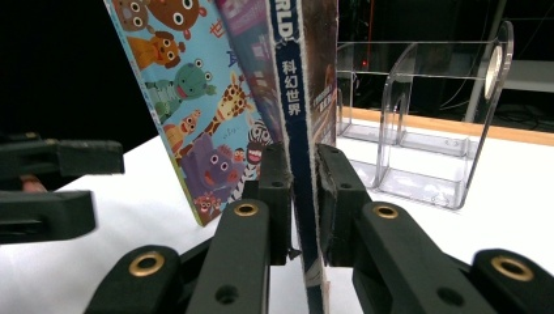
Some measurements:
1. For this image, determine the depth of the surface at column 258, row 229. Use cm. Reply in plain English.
The surface at column 258, row 229 sits 6.4 cm from the camera.
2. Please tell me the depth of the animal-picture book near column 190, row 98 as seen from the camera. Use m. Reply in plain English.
Relative to the camera, the animal-picture book near column 190, row 98 sits at a depth of 0.250 m.
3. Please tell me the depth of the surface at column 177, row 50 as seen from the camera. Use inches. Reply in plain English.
The surface at column 177, row 50 sits 9.1 in from the camera.
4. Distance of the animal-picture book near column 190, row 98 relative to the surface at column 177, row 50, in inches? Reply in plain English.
As the crow flies, the surface at column 177, row 50 to the animal-picture book near column 190, row 98 is 1.6 in.
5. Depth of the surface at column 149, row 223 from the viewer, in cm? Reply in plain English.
The surface at column 149, row 223 has a depth from the camera of 30.5 cm.
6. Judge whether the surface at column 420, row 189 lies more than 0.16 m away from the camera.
Yes.
